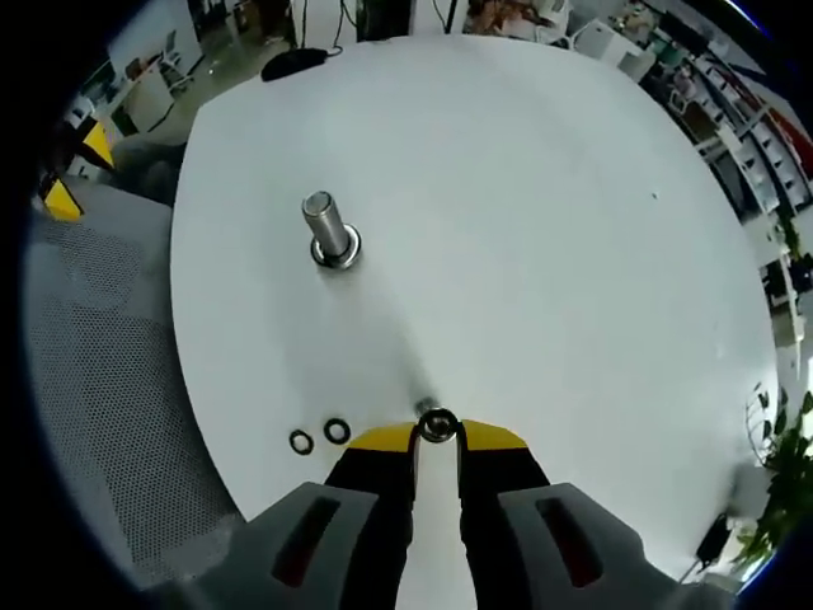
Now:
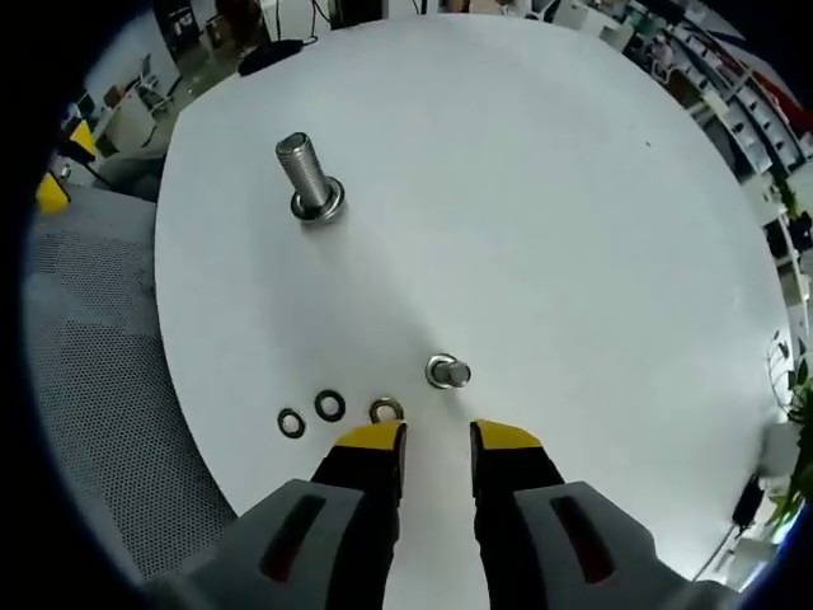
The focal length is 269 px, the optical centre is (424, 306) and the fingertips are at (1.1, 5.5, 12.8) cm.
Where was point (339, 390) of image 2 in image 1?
[345, 419]
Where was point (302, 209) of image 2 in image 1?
[322, 255]
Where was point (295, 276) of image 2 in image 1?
[311, 316]
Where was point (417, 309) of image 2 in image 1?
[420, 356]
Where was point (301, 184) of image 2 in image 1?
[323, 238]
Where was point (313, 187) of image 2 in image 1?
[333, 239]
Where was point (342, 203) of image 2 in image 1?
[359, 252]
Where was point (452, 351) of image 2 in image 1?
[447, 402]
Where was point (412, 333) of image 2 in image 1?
[414, 372]
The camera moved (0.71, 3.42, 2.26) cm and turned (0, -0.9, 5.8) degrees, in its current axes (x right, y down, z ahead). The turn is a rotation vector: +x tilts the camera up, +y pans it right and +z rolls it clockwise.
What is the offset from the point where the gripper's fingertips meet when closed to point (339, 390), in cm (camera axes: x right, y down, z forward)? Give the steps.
Same point in image 1: (345, 419)
Lens distortion: too large to triangulate
Depth by eye ≈ 14.7 cm
Right of the camera ≈ -5.0 cm
Down from the camera ≈ 5.0 cm
Offset = (right, down, depth) - fingertips = (-5.0, 5.0, 14.7) - (1.1, 5.5, 12.8) = (-6.1, -0.5, 1.9) cm
Between the fingers? no
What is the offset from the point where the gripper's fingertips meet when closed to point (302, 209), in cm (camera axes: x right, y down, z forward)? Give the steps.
Same point in image 1: (322, 255)
Lens distortion: too large to triangulate
Depth by eye ≈ 15.5 cm
Right of the camera ≈ -7.9 cm
Down from the camera ≈ -6.4 cm
Offset = (right, down, depth) - fingertips = (-7.9, -6.4, 15.5) - (1.1, 5.5, 12.8) = (-9.0, -11.9, 2.7) cm
Between the fingers? no
